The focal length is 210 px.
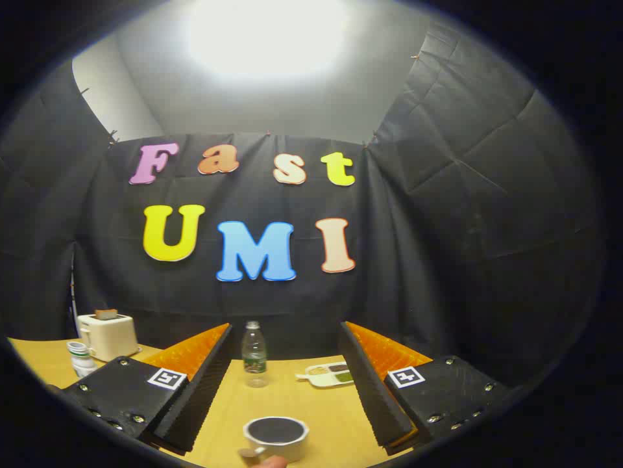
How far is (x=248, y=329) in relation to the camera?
0.439 meters

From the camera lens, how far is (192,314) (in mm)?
692

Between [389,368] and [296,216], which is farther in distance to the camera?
[296,216]

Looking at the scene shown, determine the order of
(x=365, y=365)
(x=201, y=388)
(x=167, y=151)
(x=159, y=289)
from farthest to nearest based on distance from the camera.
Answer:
(x=167, y=151)
(x=159, y=289)
(x=365, y=365)
(x=201, y=388)

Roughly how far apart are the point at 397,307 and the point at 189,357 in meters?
0.888

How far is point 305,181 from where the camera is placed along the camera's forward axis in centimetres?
105.7

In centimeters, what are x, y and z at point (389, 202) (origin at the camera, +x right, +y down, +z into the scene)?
(38.5, -17.8, 98.7)

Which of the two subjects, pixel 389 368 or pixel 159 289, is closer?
pixel 389 368

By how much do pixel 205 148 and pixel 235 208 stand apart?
484mm

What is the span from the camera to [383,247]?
3.016 feet

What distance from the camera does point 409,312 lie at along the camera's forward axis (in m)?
0.740

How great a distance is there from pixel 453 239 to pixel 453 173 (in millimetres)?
270

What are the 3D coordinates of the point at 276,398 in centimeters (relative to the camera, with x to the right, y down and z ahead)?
(-6.9, 43.1, 34.1)

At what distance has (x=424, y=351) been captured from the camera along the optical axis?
0.591m

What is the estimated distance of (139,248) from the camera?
2.337 ft

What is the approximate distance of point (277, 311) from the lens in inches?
31.25

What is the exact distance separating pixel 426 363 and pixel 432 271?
0.787 metres
